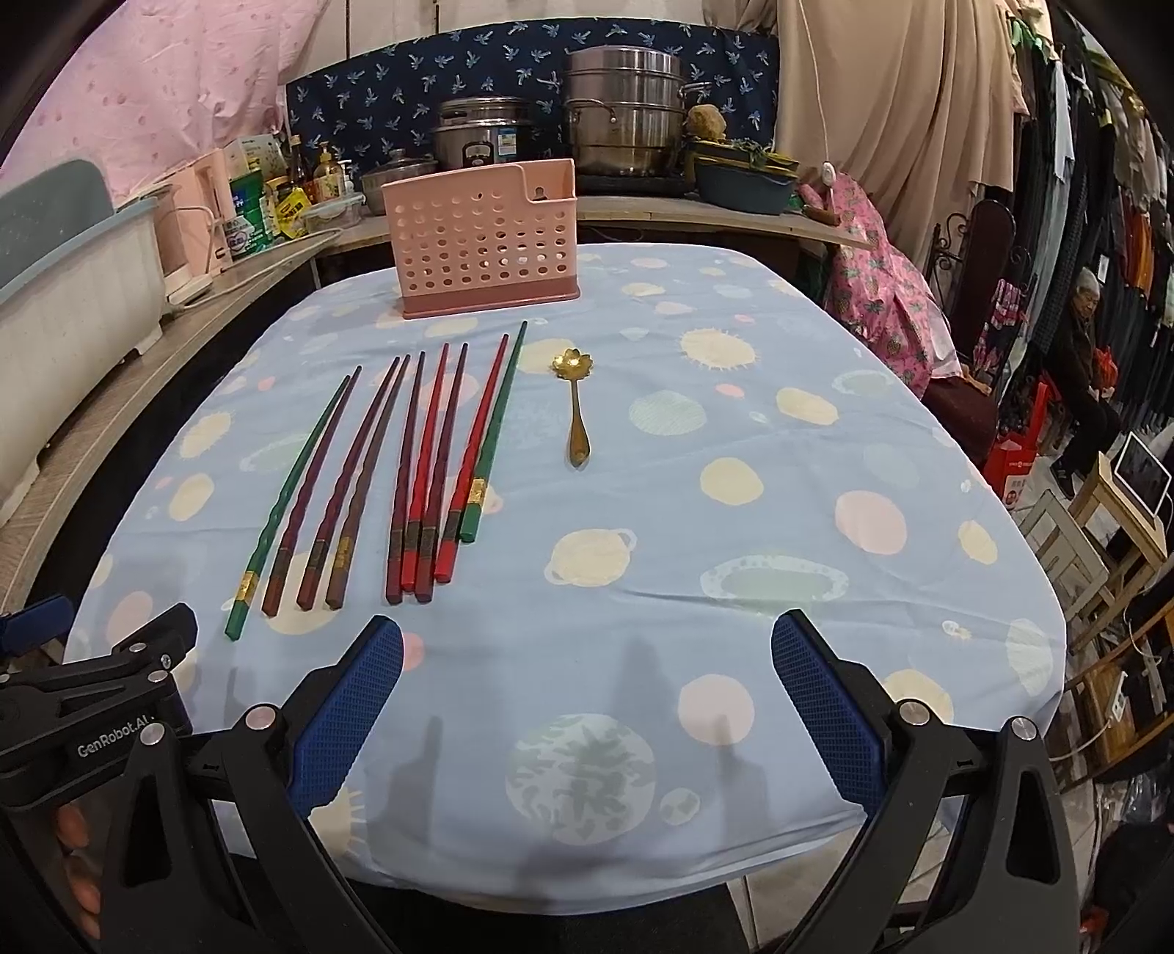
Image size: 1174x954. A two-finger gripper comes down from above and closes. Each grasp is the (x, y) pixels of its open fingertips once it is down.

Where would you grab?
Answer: [[526, 368], [617, 364]]

